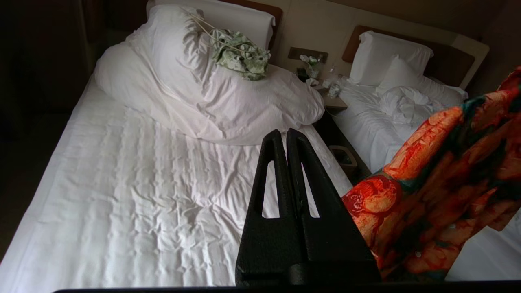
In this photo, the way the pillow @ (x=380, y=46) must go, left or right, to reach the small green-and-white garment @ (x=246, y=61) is left.
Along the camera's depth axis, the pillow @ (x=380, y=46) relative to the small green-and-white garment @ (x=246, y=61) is farther.
